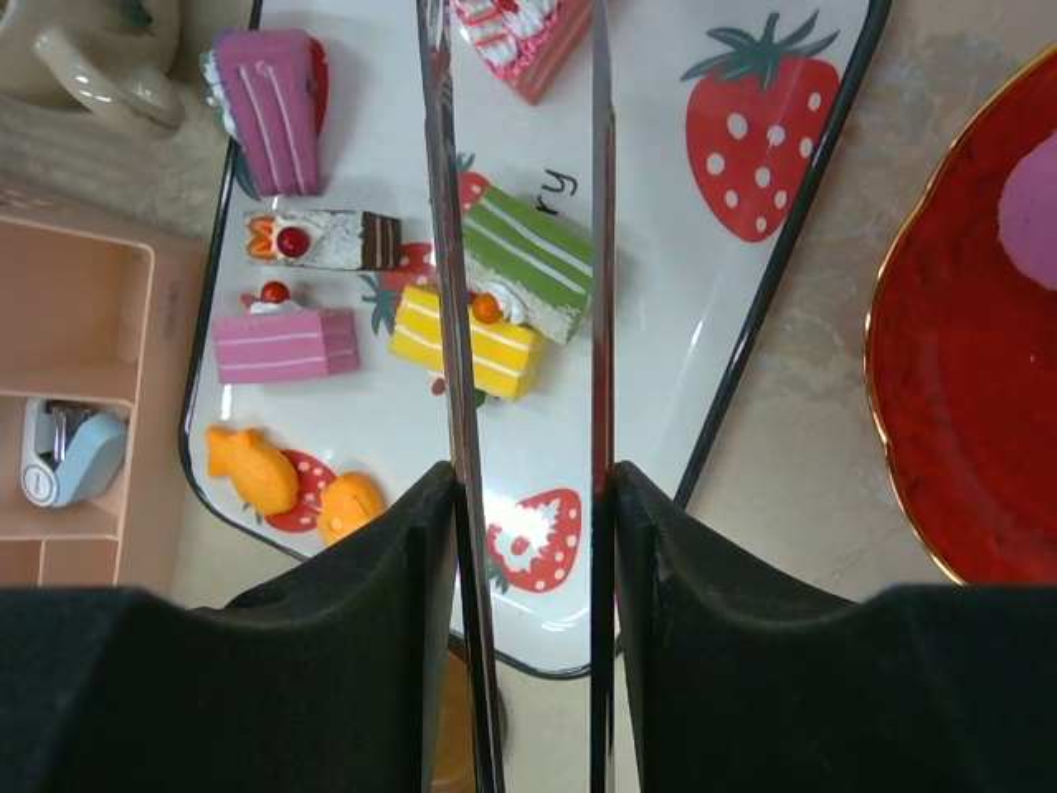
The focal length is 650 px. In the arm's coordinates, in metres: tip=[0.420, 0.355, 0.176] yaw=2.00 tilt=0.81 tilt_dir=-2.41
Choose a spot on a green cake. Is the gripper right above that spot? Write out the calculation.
Green cake: pixel (522, 251)
Spot straight below the gripper: (637, 398)
Offset right in the image ≈ -0.042 m
Offset up in the image ≈ 0.063 m
Image right, in the arm's axes = (cos(yaw), sin(yaw)) = (cos(2.00), sin(2.00)) = (-0.416, 0.909)
Image up, in the arm's axes = (-sin(yaw), cos(yaw)) = (-0.909, -0.416)
Move = offset right · image right + offset up · image up = -0.042 · (-0.416, 0.909) + 0.063 · (-0.909, -0.416) = (-0.040, -0.064) m
Target = tip + move = (0.420, 0.355) + (-0.040, -0.064) = (0.380, 0.291) m
Length of the move = √((-0.040)² + (-0.064)²) = 0.075 m
Lined up (within 0.02 m)? 0.075 ≥ 0.02, so no
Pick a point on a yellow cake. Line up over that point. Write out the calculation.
Yellow cake: pixel (507, 351)
Spot straight below the gripper: (637, 398)
Offset right in the image ≈ -0.051 m
Offset up in the image ≈ 0.022 m
Image right, in the arm's axes = (cos(yaw), sin(yaw)) = (cos(2.00), sin(2.00)) = (-0.416, 0.909)
Image up, in the arm's axes = (-sin(yaw), cos(yaw)) = (-0.909, -0.416)
Move = offset right · image right + offset up · image up = -0.051 · (-0.416, 0.909) + 0.022 · (-0.909, -0.416) = (0.001, -0.056) m
Target = tip + move = (0.420, 0.355) + (0.001, -0.056) = (0.421, 0.299) m
Length of the move = √(0.001² + (-0.056)²) = 0.056 m
Lined up already (within 0.02 m)? 0.056 ≥ 0.02, so no
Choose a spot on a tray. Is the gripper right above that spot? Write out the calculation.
Tray: pixel (699, 263)
Spot straight below the gripper: (637, 398)
Offset right in the image ≈ 0.026 m
Offset up in the image ≈ 0.060 m
Image right, in the arm's axes = (cos(yaw), sin(yaw)) = (cos(2.00), sin(2.00)) = (-0.416, 0.909)
Image up, in the arm's axes = (-sin(yaw), cos(yaw)) = (-0.909, -0.416)
Move = offset right · image right + offset up · image up = 0.026 · (-0.416, 0.909) + 0.060 · (-0.909, -0.416) = (-0.065, -0.001) m
Target = tip + move = (0.420, 0.355) + (-0.065, -0.001) = (0.355, 0.354) m
Length of the move = √((-0.065)² + (-0.001)²) = 0.065 m
Lined up (within 0.02 m)? 0.065 ≥ 0.02, so no
